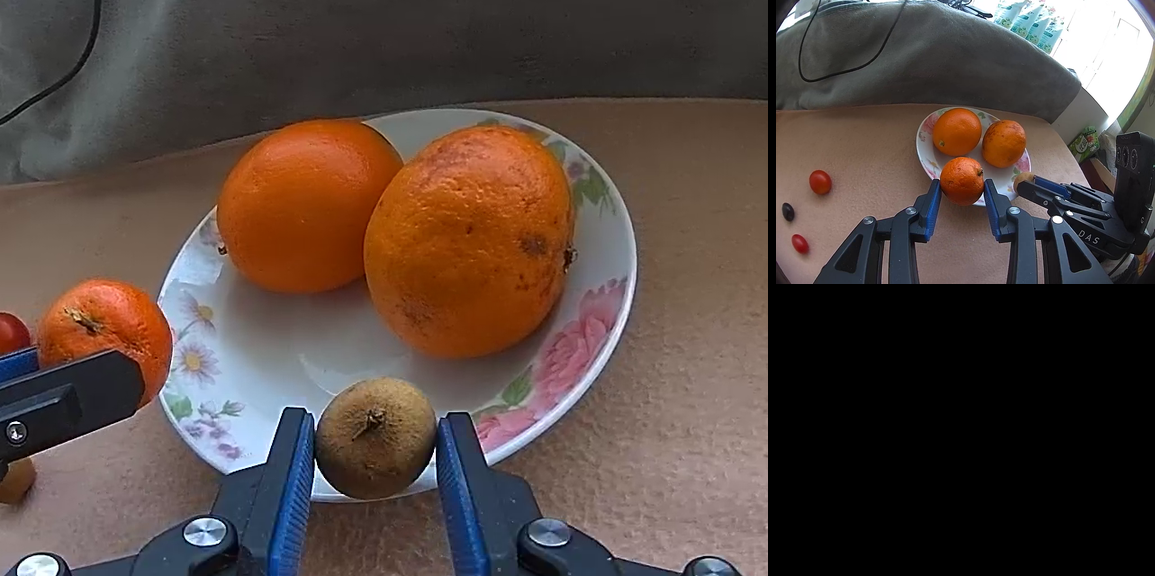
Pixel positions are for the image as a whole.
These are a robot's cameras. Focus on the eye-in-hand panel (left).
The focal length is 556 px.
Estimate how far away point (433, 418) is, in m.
0.12
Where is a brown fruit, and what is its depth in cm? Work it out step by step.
Position in the image: (377, 436)
Endpoints: (376, 377), (376, 499)
Apparent span = 499 − 377 = 122 px
Real span ≈ 2.7 cm
Depth = focal length × real span / apparent span = 556 × 2.7 / 122 = 12.3 cm
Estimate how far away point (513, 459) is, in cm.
15.8
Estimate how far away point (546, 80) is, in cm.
24.3
